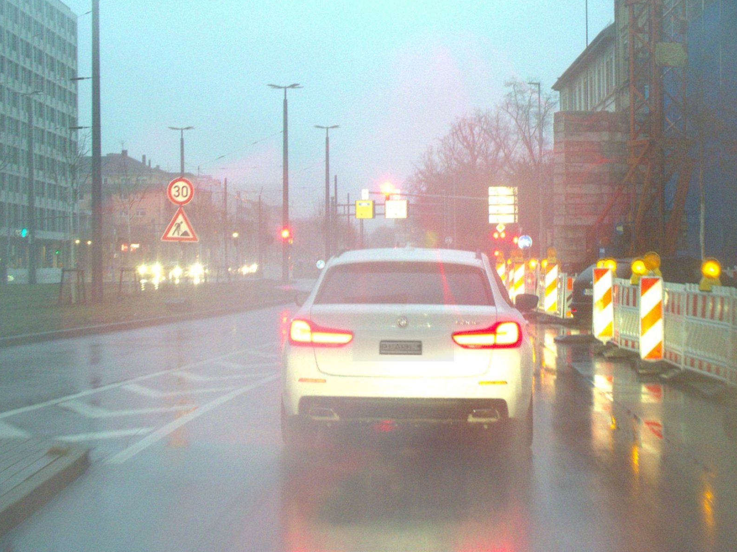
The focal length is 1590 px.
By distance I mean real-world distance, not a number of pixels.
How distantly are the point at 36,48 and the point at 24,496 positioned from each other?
25.6 metres

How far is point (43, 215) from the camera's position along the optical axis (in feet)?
110

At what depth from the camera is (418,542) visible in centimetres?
1027

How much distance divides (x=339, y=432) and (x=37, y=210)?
24.0 metres

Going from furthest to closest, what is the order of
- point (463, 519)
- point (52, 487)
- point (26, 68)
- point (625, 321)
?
point (26, 68) → point (625, 321) → point (463, 519) → point (52, 487)

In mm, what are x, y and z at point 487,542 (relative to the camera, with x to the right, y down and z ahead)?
(767, 1711, 10246)

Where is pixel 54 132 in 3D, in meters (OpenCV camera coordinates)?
(-6.60, -3.00, 33.34)

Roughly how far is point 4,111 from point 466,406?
27.9 metres

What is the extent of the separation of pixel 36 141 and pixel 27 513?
25.9 m

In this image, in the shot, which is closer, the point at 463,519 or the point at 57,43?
the point at 463,519

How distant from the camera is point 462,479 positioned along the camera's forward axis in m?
10.3

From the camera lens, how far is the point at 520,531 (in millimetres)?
10217

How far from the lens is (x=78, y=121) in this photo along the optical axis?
3337 cm

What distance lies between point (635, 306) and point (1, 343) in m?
9.18

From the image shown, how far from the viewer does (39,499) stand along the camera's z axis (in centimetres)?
867

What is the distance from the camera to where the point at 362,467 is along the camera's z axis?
10.3 metres

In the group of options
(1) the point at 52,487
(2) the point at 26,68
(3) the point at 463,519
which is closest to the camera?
(1) the point at 52,487

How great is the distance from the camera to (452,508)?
33.6 ft

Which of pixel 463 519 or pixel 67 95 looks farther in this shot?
pixel 67 95

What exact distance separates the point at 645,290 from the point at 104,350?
46.5ft

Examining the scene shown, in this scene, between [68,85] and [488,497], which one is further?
[68,85]

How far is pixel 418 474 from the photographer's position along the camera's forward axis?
10317 mm

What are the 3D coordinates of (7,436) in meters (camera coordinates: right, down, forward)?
(-2.50, 1.10, 10.98)
